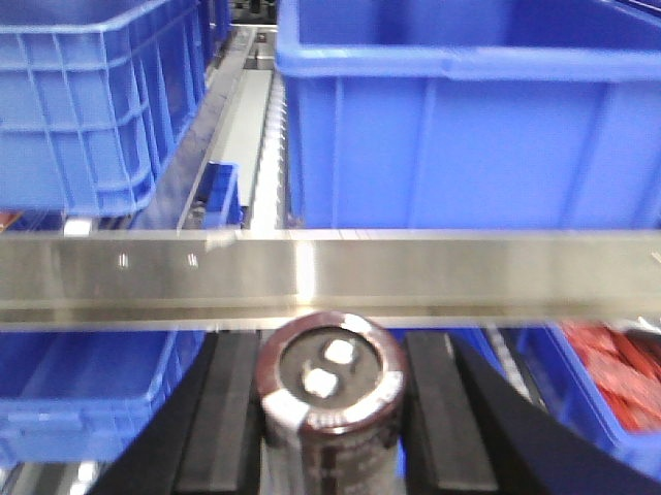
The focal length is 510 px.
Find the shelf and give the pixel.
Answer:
[245, 123]

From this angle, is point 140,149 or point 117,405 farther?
point 117,405

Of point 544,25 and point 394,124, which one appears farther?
point 544,25

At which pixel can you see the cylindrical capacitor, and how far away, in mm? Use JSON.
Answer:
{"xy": [327, 375], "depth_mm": 93}

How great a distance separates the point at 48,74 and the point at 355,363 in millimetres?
393

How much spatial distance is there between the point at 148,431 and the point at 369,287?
1.253 ft

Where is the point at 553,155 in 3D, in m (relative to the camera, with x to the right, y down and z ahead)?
(0.168, -0.057, 0.387)

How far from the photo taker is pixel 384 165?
0.41 meters

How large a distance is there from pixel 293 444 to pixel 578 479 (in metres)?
0.04

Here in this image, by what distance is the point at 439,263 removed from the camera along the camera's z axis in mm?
453

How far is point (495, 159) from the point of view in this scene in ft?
1.31

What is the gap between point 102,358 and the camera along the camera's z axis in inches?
37.26

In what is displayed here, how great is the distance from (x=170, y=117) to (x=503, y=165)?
351mm

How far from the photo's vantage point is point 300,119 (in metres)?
0.39

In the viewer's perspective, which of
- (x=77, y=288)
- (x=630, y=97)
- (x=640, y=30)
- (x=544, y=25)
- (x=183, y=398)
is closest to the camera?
(x=183, y=398)

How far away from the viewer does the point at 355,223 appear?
1.430 ft

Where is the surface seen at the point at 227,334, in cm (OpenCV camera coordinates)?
(-2.1, 2.2, 10.8)

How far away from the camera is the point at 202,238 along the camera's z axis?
43.4cm

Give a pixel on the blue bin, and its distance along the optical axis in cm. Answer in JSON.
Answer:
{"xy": [465, 133], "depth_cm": 39.6}

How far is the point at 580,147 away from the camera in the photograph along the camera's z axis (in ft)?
1.28
